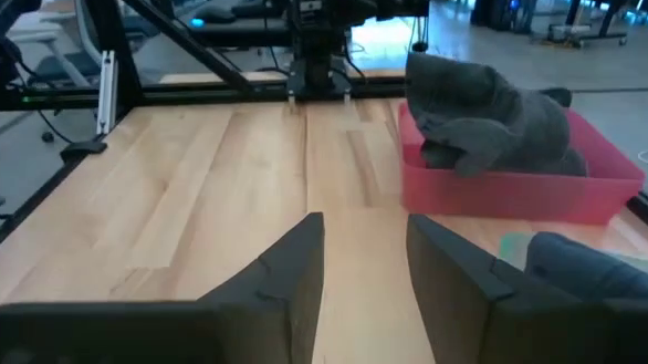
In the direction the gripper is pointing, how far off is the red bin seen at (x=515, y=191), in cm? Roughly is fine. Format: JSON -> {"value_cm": 26}
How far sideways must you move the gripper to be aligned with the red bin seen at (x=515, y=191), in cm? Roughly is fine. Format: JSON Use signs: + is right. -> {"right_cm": 18}
